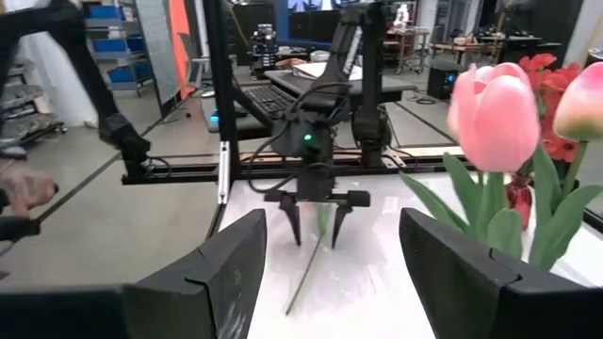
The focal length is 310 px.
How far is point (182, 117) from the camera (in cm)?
410.0
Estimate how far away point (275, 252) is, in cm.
54.1
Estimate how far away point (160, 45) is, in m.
3.768
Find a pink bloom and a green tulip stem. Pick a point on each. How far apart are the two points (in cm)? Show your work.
Pink bloom: pixel (493, 113), depth ≈ 12.9 cm
Green tulip stem: pixel (582, 145), depth ≈ 19.4 cm
Difference in the image plane ≈ 9.8 cm
Depth difference = 19.4 - 12.9 = 6.5 cm
Distance = √(difference in the image plane² + depth difference²) = √(9.8² + 6.5²) = 11.8 cm
